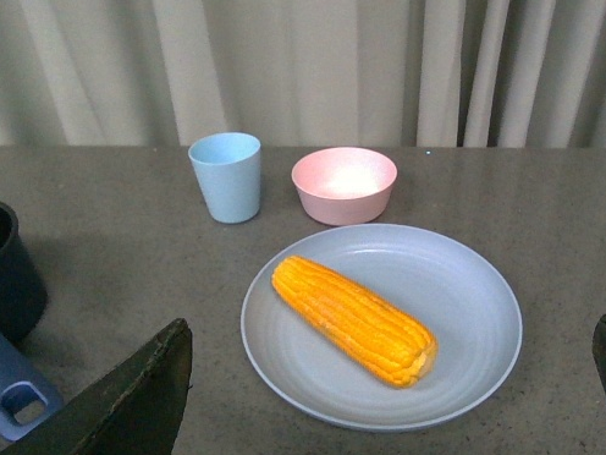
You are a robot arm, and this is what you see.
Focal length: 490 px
Q: check: width of the corn at x=363, y=324 < 3cm? Yes or no?
A: no
